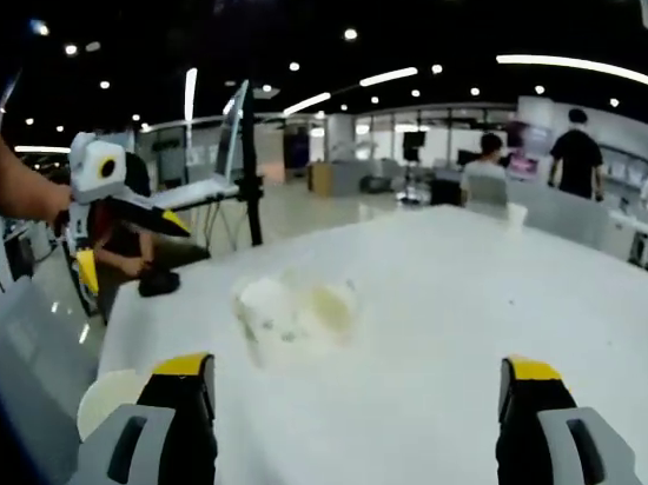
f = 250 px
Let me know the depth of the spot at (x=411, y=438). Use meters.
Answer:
0.154m
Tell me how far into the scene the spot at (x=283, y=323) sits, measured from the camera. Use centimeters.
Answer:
24.7cm
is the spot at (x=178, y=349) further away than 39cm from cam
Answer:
Nope
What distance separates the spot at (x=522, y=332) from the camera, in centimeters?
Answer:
24.8cm
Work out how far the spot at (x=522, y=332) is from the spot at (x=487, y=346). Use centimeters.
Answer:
7.2cm
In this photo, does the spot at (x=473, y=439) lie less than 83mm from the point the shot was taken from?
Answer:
Nope
